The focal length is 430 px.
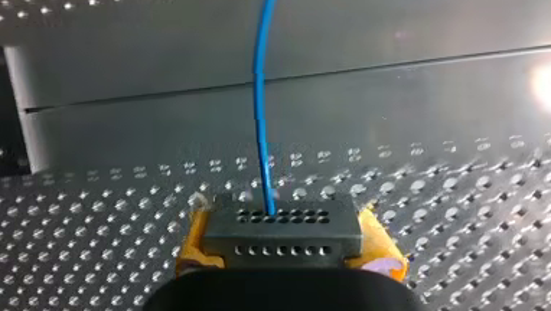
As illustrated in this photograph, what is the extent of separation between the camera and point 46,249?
1.175ft

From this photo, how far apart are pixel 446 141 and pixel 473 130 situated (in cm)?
1.7

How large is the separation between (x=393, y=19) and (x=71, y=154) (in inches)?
10.01

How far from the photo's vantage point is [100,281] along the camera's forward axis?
1.157 feet

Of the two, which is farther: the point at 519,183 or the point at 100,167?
the point at 100,167

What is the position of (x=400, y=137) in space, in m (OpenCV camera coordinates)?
(0.082, -0.012, 0.285)

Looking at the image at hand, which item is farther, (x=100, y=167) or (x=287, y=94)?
(x=100, y=167)

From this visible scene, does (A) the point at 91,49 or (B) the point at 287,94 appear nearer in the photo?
(B) the point at 287,94

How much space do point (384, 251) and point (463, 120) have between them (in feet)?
0.640

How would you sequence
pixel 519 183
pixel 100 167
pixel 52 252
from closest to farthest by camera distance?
pixel 519 183, pixel 100 167, pixel 52 252

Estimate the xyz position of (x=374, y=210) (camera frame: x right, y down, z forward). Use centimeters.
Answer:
(6.8, 3.8, 29.8)

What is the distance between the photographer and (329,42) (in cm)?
28.4

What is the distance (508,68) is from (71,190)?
322 mm

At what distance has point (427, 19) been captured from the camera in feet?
0.884

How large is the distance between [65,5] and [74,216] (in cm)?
16.0

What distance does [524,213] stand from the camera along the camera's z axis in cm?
27.8

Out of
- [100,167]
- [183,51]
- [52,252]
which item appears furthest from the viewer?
[52,252]

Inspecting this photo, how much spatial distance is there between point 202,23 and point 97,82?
92mm

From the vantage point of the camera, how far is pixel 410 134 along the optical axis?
28.4cm

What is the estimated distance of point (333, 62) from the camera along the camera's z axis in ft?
0.936

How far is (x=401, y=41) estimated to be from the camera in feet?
0.901

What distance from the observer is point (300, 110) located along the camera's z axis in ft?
0.969

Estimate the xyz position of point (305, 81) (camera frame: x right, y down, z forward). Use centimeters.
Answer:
(2.0, -5.0, 29.1)
